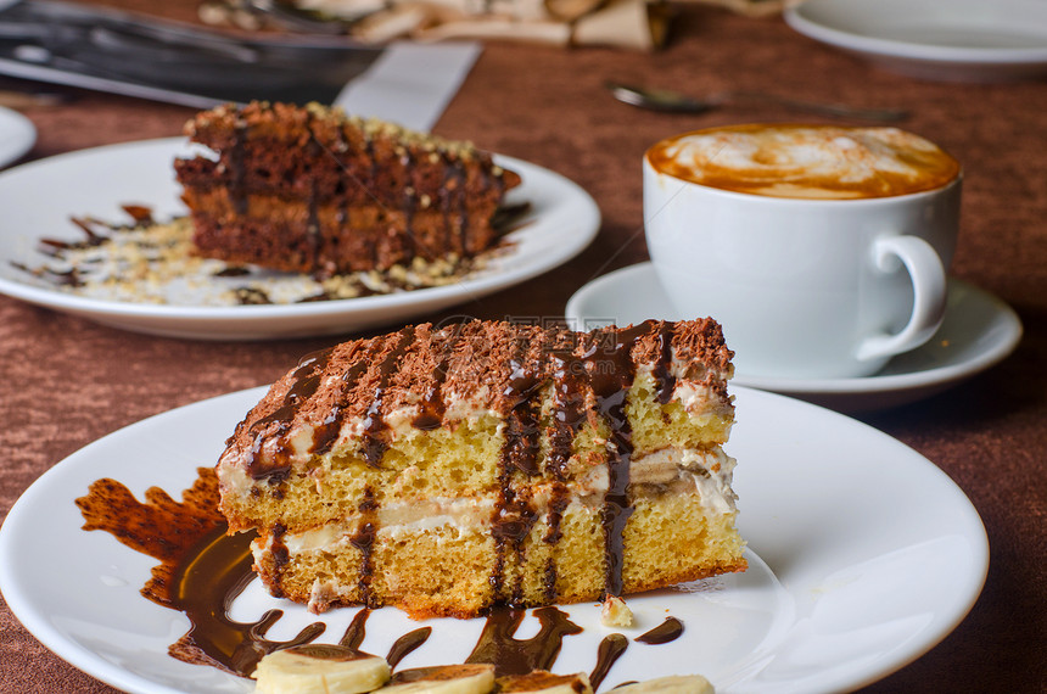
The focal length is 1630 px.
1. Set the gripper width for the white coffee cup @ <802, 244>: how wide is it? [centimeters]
8.6
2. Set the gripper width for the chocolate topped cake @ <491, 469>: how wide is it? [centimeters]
6.5
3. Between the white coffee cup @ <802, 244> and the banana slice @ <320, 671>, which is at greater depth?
white coffee cup
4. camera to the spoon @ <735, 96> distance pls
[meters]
0.785
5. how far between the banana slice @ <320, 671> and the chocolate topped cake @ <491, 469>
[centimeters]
6.9
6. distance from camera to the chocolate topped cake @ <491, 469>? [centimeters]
37.6
